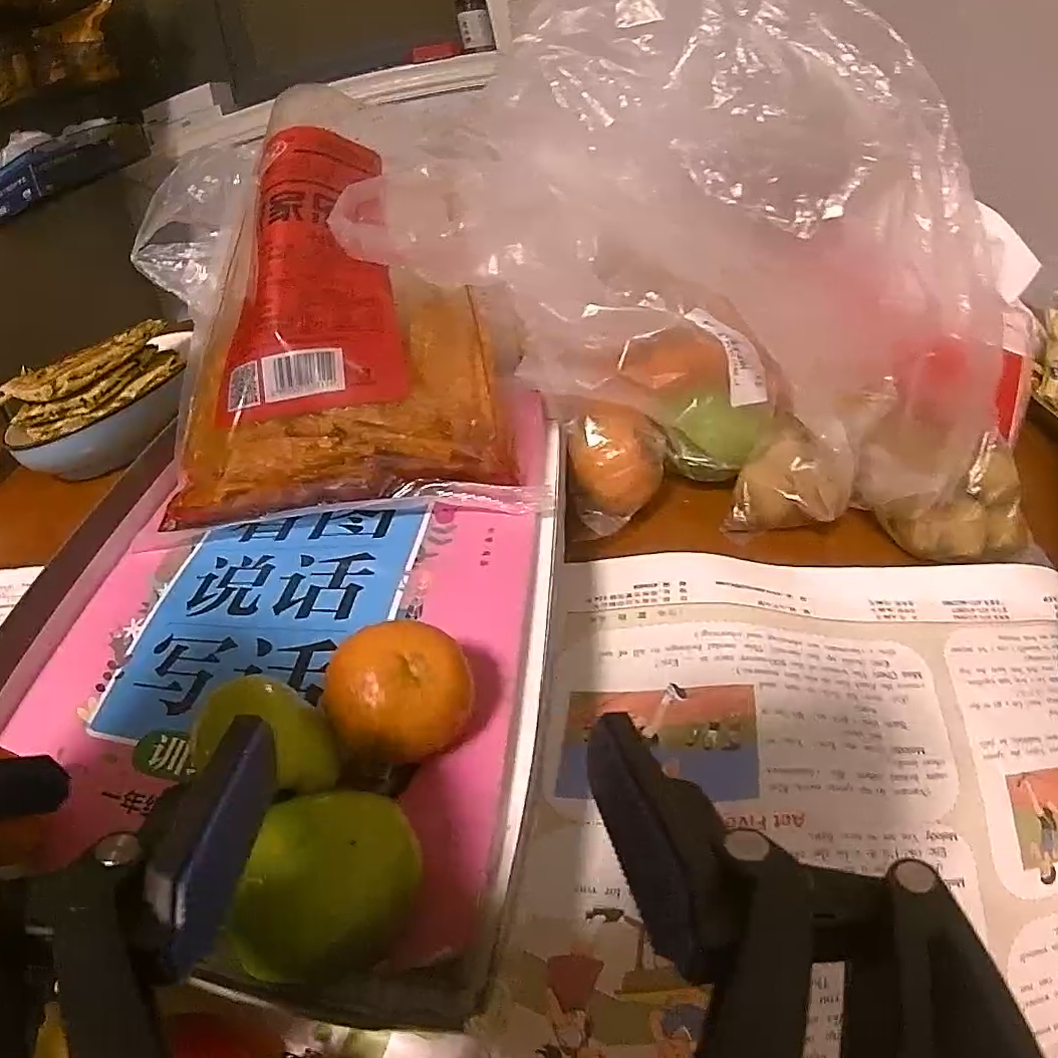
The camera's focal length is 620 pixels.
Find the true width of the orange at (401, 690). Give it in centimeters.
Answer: 4.2 centimeters
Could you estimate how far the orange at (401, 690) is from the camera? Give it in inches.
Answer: 6.4 inches
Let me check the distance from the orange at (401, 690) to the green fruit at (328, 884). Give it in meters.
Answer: 0.058 meters
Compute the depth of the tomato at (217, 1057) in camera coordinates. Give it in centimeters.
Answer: 10.6 centimeters
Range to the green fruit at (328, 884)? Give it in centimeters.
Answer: 11.8 centimeters
